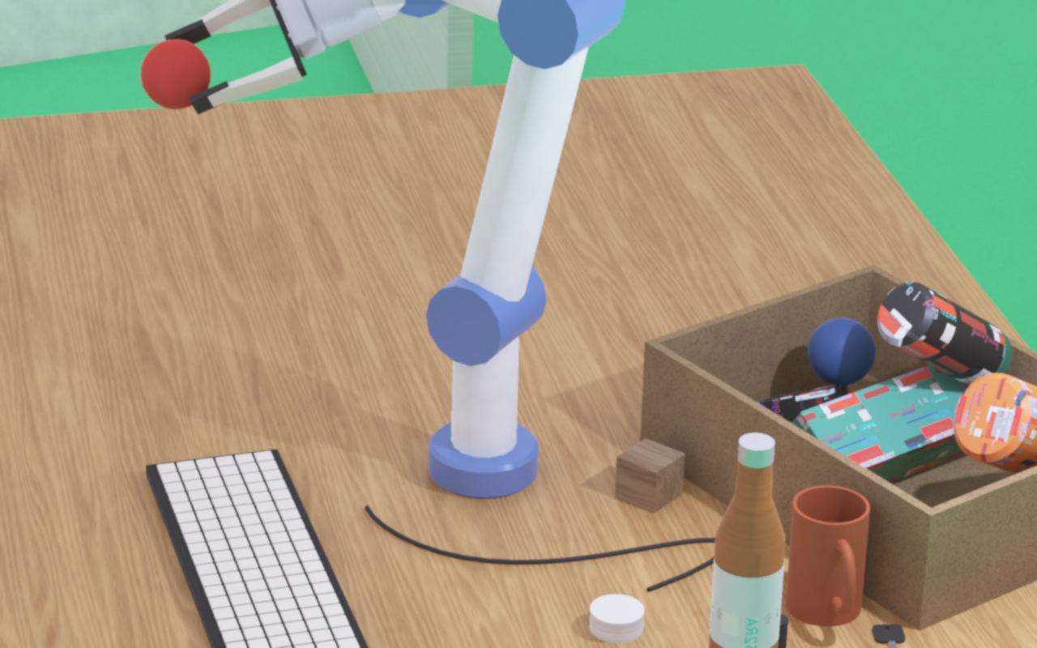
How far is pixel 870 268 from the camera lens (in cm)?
318.0

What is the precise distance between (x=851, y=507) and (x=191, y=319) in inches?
32.76

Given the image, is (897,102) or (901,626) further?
(897,102)

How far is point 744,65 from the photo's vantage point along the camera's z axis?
5.62m

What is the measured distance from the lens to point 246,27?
5.71 m

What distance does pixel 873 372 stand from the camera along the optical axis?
3.22 meters

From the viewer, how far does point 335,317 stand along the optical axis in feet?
10.89

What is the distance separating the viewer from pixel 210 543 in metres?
2.87

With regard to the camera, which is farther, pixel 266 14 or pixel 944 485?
pixel 266 14

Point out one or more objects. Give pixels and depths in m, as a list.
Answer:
- keyboard (251, 554): 2.855 m
- mug (827, 556): 2.767 m

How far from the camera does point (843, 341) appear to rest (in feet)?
9.97

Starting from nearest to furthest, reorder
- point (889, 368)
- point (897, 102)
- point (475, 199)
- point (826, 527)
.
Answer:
point (826, 527), point (889, 368), point (475, 199), point (897, 102)

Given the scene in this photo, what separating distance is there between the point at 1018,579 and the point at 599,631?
399 mm

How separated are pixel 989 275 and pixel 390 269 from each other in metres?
1.70

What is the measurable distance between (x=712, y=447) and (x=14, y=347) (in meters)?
0.76

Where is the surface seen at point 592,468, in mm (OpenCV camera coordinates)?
(72, 141, 3044)

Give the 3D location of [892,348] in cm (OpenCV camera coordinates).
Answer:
(38.1, 2.5, 318.3)

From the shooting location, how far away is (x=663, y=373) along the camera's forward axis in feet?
9.88
